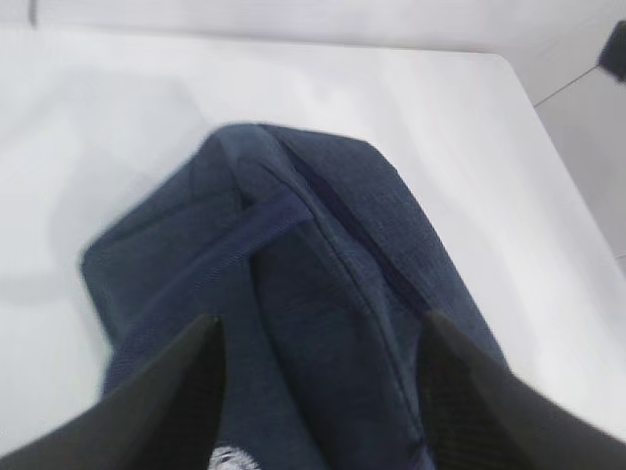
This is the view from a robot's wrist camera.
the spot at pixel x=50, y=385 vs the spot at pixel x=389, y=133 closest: spot at pixel x=50, y=385
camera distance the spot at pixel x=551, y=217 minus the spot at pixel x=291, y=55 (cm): 13.9
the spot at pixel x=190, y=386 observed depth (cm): 9.0
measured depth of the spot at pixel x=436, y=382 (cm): 10.1
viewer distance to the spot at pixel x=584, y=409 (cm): 54.2
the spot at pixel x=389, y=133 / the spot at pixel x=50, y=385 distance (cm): 39.4
